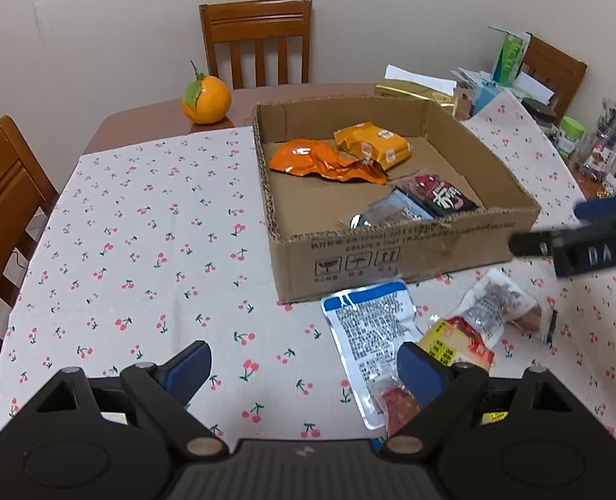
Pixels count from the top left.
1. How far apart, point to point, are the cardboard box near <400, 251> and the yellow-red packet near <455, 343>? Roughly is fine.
They're about 8 centimeters apart.
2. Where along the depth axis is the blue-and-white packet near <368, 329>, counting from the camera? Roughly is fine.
Its depth is about 26 centimeters.
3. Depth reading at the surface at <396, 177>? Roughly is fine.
That's 38 centimeters.
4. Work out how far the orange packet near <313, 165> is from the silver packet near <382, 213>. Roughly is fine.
Roughly 10 centimeters.
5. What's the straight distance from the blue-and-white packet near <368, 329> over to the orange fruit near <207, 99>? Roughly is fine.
They're about 41 centimeters apart.
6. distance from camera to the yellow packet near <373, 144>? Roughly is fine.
Estimated at 38 centimeters.
